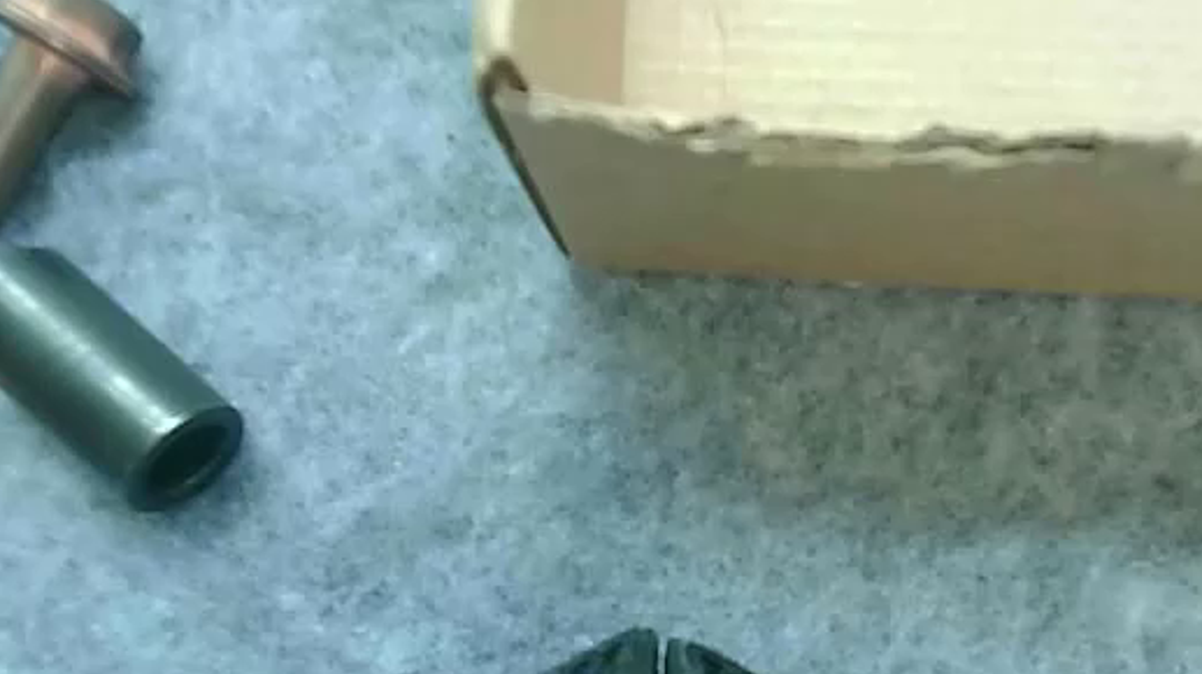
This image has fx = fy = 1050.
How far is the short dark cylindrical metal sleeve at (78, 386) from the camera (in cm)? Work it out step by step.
Physical size ≈ 1.6 cm
Endpoints: (46, 423), (136, 323)
Size in the image = √((136 − 46)² + (423 − 323)²) = 135 px
Depth = focal length × physical size ÷ size in the image = 1050 × 1.6 ÷ 135 = 12.4 cm
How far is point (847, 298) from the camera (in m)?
0.144
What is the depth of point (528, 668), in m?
0.136
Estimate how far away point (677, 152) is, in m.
0.099
